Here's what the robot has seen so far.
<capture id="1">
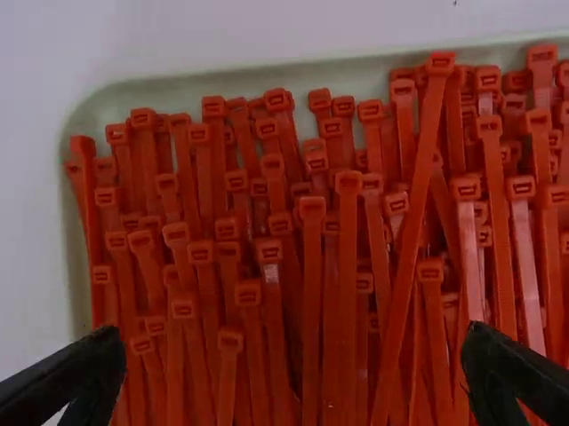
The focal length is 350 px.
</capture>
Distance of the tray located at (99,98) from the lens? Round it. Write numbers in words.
six inches
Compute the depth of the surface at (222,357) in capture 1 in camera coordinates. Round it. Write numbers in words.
five inches
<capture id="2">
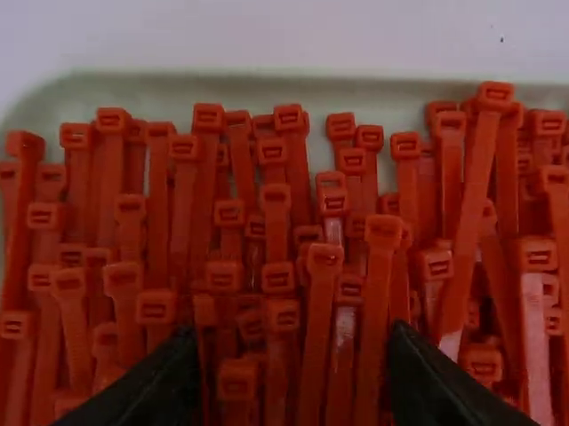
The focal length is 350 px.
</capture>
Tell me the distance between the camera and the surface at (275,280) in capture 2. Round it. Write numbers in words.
four inches
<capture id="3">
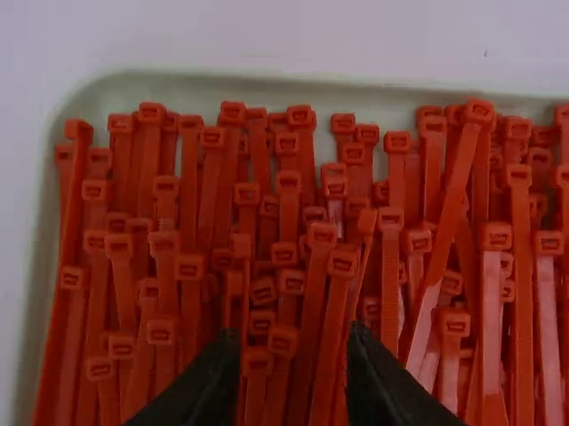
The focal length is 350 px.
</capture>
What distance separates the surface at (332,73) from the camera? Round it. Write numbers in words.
six inches
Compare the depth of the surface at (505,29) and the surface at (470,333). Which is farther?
the surface at (505,29)
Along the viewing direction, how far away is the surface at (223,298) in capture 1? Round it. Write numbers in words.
five inches
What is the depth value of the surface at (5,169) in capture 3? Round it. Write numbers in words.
five inches
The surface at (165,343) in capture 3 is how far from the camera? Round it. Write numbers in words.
four inches
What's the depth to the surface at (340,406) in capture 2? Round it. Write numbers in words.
four inches
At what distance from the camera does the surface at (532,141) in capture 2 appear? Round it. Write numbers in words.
four inches
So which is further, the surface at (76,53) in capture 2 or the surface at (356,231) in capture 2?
the surface at (76,53) in capture 2
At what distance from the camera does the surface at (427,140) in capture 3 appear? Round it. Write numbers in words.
five inches
